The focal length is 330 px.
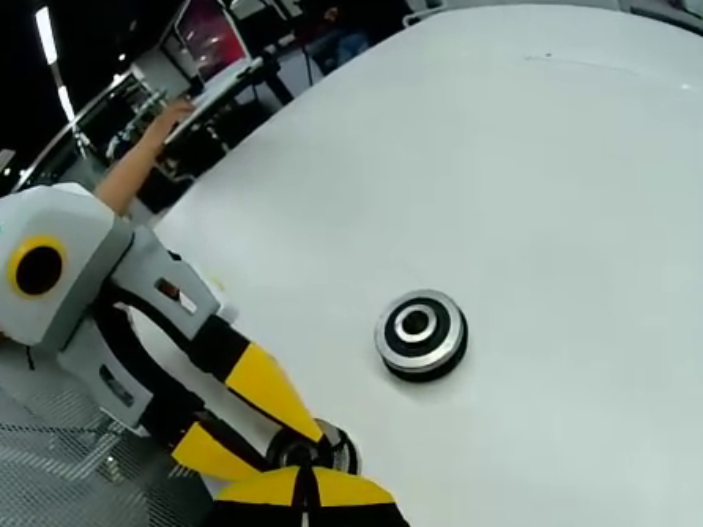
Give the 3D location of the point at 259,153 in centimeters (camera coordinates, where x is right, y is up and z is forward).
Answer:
(-13.1, 16.5, 46.3)

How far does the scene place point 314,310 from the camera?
0.675ft

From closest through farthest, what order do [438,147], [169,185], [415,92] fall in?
[438,147], [415,92], [169,185]

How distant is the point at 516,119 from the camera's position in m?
0.25

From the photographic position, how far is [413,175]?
10.08 inches

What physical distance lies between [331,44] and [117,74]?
3.71m

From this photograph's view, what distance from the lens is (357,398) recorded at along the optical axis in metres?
0.15

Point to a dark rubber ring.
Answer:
(397, 324)

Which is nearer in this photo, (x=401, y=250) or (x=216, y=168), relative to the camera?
(x=401, y=250)

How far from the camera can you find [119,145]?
8.648 feet

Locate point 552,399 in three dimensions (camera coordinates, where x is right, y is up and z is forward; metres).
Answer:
(0.087, -0.053, 0.114)

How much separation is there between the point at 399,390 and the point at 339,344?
46mm

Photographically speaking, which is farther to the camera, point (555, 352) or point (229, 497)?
point (555, 352)

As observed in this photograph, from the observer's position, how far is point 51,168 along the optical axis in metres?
3.00

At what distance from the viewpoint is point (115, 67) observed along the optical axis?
10.366 ft

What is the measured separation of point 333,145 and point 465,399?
0.31m

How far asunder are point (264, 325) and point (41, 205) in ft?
0.52

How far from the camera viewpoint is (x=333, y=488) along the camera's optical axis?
79 millimetres
